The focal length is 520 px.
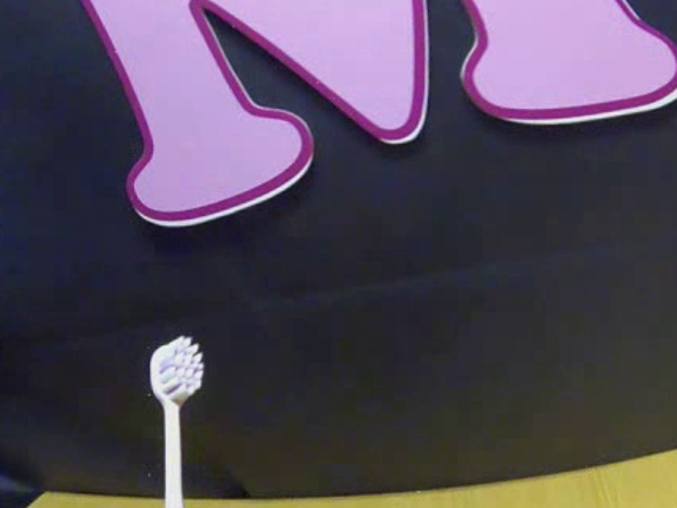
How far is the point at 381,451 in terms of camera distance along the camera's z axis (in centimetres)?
38.3

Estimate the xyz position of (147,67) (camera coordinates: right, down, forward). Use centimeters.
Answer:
(-10.4, -13.4, 27.6)

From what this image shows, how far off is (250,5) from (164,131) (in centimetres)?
10.4

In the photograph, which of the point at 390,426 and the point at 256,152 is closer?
the point at 256,152

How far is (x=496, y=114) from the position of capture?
27.5 centimetres

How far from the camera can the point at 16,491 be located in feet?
1.57

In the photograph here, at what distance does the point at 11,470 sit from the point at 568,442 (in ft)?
1.99

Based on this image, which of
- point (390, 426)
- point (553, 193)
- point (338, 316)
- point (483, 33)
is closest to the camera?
point (483, 33)

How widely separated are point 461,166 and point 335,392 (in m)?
0.20

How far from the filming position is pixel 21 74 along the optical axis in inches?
10.96

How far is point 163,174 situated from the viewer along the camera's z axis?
0.981ft

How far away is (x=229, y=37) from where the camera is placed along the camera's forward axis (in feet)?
0.88

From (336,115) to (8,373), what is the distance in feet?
1.25

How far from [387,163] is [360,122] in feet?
0.10

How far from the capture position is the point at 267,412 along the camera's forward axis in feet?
1.24

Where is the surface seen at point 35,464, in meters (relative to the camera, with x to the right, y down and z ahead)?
(-0.331, 0.269, 0.448)

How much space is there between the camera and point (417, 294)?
323 millimetres

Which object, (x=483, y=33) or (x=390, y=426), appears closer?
(x=483, y=33)

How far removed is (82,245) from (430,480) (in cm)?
35.2

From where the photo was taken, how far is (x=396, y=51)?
26.7 cm

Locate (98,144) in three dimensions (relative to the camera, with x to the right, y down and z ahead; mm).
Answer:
(-147, -86, 295)

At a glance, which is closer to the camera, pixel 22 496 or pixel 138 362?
pixel 138 362

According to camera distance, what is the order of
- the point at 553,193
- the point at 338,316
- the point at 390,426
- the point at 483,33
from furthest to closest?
the point at 390,426
the point at 338,316
the point at 553,193
the point at 483,33
